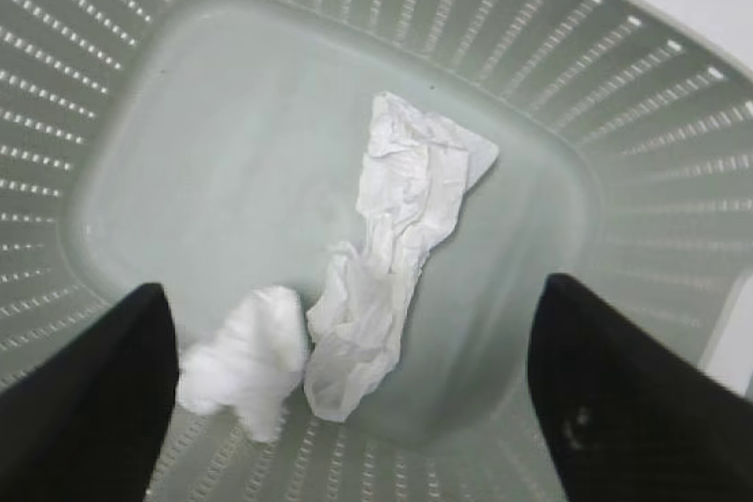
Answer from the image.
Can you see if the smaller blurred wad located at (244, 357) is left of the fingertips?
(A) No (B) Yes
B
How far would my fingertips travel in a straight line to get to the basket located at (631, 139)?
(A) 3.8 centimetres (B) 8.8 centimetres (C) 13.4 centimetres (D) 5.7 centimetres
C
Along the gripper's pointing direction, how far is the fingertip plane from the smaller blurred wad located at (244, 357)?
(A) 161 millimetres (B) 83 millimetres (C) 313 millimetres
B
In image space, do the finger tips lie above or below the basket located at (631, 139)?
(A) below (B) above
A
